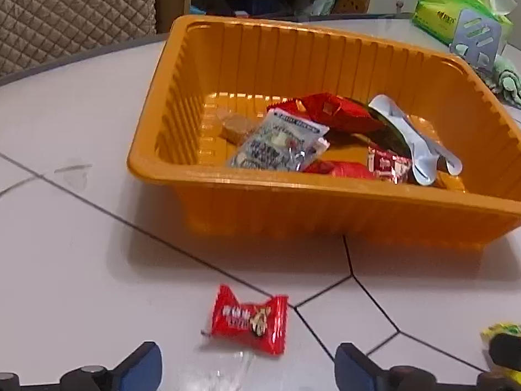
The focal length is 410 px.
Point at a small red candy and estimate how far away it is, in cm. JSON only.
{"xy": [255, 325], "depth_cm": 19.9}
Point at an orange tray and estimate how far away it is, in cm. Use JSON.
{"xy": [234, 64], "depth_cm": 33.3}
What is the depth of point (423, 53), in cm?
32.7
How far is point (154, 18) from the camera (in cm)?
90.6
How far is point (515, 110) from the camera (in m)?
0.439
